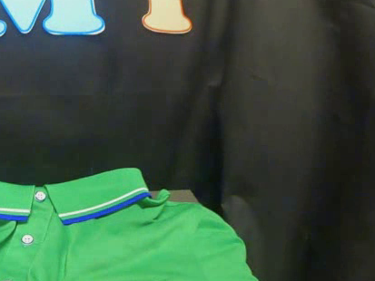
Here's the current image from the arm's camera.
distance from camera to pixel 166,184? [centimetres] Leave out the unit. 99.5
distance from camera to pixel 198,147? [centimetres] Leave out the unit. 100.5
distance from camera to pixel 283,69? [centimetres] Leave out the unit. 81.3
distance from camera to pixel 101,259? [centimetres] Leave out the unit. 19.3
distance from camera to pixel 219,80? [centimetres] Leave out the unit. 93.9
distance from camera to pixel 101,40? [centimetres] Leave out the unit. 70.6
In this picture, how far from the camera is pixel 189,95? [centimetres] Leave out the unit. 91.2
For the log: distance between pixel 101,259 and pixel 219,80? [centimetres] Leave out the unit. 82.6
